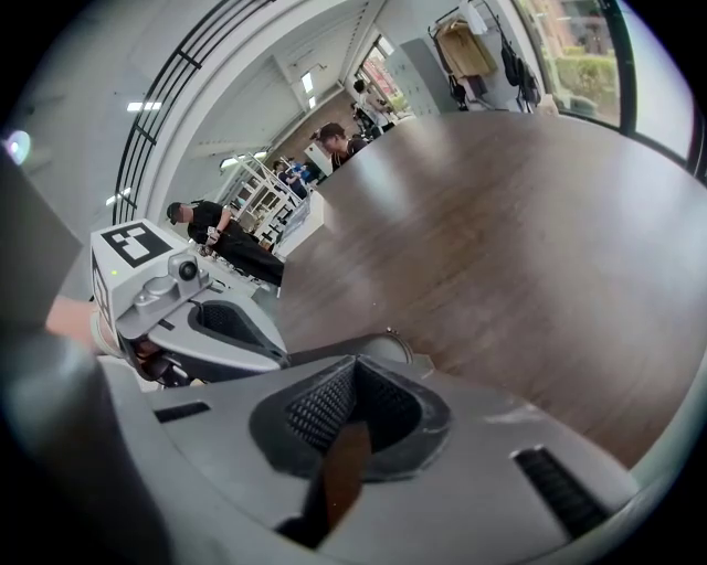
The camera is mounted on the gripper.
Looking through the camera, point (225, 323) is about twelve centimetres away.
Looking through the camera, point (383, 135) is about seventy-six centimetres away.
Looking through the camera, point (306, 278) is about thirty-six centimetres away.
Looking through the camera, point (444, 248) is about nineteen centimetres away.
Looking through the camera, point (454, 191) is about twenty-three centimetres away.
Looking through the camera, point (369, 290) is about twenty-three centimetres away.
